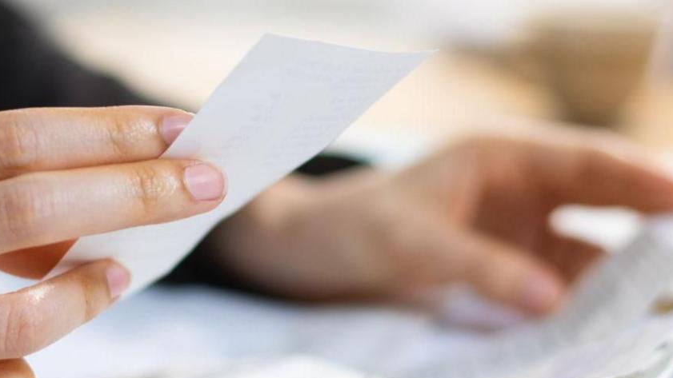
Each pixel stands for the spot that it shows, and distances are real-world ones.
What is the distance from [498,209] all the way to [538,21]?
534 millimetres

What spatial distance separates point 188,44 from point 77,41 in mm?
143

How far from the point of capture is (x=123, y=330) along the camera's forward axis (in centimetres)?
79

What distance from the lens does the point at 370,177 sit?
89 cm

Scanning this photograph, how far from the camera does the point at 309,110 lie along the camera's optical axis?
1.50ft

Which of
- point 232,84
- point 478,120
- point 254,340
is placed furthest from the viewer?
point 478,120

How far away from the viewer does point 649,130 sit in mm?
1418

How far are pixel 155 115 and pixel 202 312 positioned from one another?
40 cm

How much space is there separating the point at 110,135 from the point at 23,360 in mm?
87

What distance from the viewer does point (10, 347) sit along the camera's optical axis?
452 mm

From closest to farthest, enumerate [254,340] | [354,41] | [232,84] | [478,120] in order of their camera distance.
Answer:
[232,84] < [254,340] < [478,120] < [354,41]

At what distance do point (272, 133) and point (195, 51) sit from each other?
1.27 metres

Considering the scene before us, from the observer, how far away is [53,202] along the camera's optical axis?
435mm

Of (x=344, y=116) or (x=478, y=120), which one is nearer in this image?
(x=344, y=116)

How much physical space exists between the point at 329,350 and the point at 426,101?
771 millimetres

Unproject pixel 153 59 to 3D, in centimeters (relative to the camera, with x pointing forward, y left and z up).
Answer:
(164, 22, 15)

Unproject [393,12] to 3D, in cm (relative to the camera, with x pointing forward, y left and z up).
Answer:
(218, -9, 28)

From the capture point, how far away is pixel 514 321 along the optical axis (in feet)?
2.69

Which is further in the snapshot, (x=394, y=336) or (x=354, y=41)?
(x=354, y=41)

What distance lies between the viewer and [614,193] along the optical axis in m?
0.86

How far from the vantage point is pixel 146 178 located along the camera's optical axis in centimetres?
45

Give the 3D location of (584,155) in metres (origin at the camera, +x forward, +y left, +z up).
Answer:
(0.86, -0.15, 0.02)
